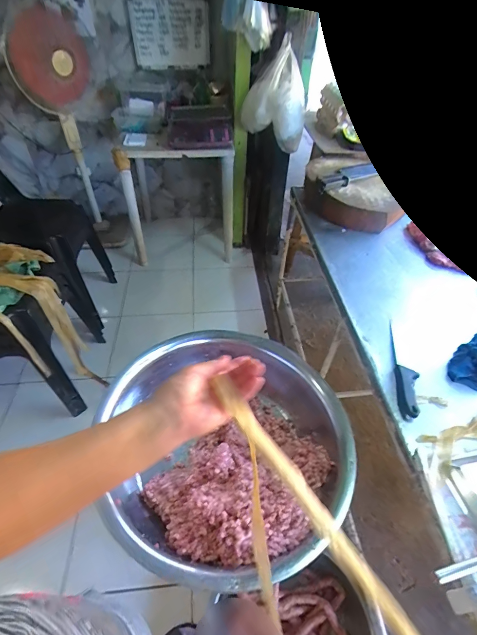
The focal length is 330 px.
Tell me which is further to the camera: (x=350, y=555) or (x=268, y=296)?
(x=268, y=296)

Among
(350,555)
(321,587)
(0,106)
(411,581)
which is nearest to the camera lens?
(350,555)

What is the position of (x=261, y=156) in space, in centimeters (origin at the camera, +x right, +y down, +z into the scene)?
(13.0, -91.0, 188.9)

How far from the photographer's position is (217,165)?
2.162 meters

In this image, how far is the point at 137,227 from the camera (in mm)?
1964

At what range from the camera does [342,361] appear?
68.62 inches

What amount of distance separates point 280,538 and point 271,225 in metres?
1.830

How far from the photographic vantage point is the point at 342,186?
127.4cm

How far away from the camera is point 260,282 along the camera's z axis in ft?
7.236

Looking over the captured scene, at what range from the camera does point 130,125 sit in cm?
176.6

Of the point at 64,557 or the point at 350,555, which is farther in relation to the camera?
the point at 64,557

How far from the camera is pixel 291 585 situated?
1.006 m

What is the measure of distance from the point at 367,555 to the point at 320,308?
1.248 m

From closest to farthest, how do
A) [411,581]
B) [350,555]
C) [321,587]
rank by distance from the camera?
[350,555] < [321,587] < [411,581]

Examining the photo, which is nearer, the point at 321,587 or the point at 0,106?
the point at 321,587

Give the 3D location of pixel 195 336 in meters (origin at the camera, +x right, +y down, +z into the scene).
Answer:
(-0.126, 0.056, 0.980)

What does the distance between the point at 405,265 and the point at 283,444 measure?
72.8 centimetres

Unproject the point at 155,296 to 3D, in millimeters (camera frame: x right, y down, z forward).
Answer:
(-499, -127, 2014)

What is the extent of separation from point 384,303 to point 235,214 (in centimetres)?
131.9

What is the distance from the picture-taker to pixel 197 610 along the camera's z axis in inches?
38.92

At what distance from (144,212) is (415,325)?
80.69 inches

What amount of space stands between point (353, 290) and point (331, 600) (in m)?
0.915

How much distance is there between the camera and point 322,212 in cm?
131.5
